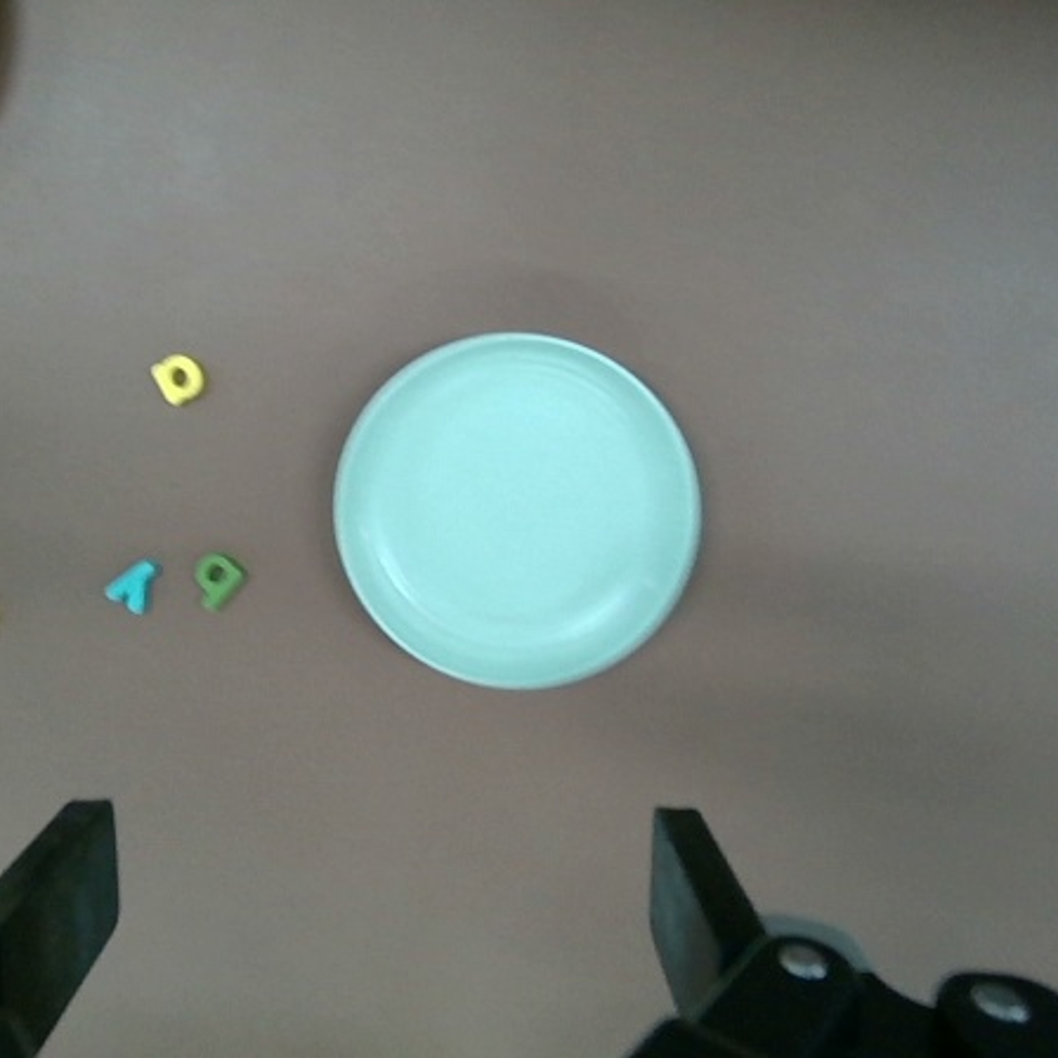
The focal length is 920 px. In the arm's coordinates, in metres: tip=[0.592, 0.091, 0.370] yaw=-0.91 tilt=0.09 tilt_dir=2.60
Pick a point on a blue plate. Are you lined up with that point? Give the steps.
Blue plate: at (518, 480)
Spot straight below the gripper: (482, 503)
Error right in the picture ≈ 0.020 m
Error up in the picture ≈ 0.013 m
Picture right, in the arm's axes = (cos(yaw), sin(yaw)) = (cos(-0.91), sin(-0.91)) = (0.614, -0.790)
Picture up, in the arm's axes = (-sin(yaw), cos(yaw)) = (0.790, 0.614)
Move = error right × picture right + error up × picture up = 0.020 × (0.614, -0.790) + 0.013 × (0.790, 0.614) = (0.023, -0.008) m
Target = tip + move = (0.592, 0.091) + (0.023, -0.008) = (0.615, 0.083) m
Length of the move = √(0.023² + (-0.008)²) = 0.024 m
Lined up (within 0.02 m)? 0.024 ≥ 0.02, so no
